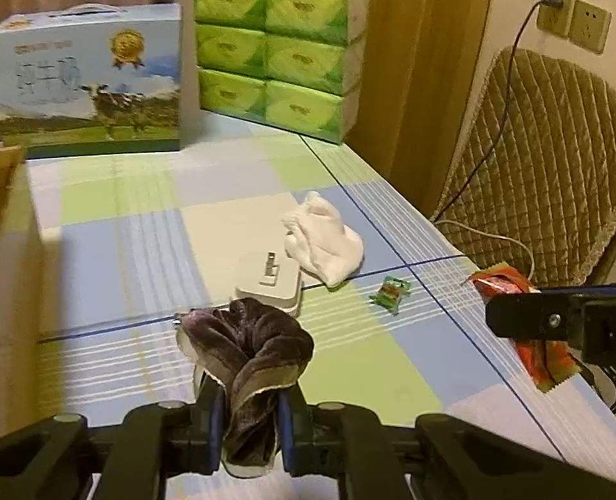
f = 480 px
Along the camera's viewing axis, the red snack packet at (544, 360) is 0.187m out.
The z-distance from the camera to the white plastic case at (267, 280) is 0.436m.
Along the camera's viewing axis, the blue milk carton box at (87, 80) is 0.574m out.
The distance separating the white plastic case at (267, 280) and the white sock at (325, 240) is roughly 0.086m.
When the dark purple-brown plush cloth at (251, 357) and the small green candy at (388, 293) are compared by distance to the camera, the closer is the dark purple-brown plush cloth.
The picture puts the quilted chair at (548, 163) at a depth of 0.848m.
Of pixel (610, 80) and pixel (22, 109), the one nearer the lens is pixel (22, 109).
The camera's distance to the white sock at (325, 240) comes out to 0.490m.
